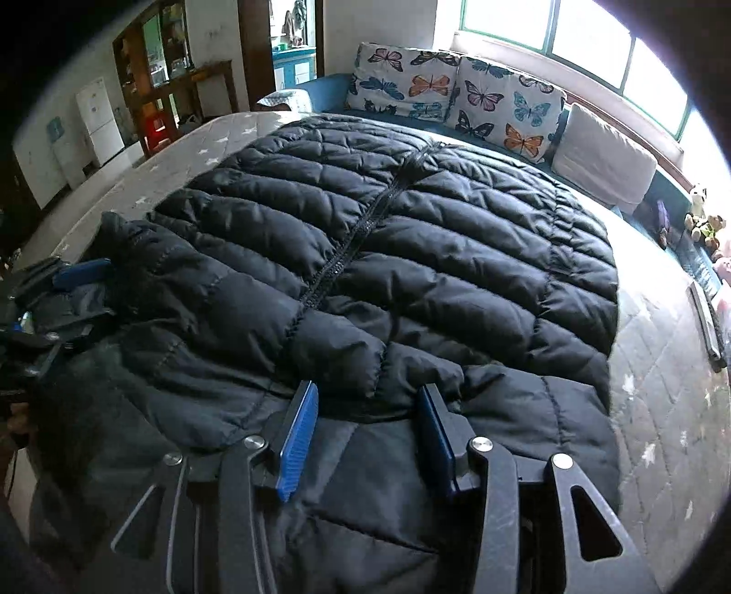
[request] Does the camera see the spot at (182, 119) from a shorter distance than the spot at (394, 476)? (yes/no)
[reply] no
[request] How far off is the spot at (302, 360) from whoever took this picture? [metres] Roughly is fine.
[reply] 0.12 metres
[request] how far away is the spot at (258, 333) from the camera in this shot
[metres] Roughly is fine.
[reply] 0.12 metres
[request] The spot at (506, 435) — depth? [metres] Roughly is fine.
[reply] 0.10 metres
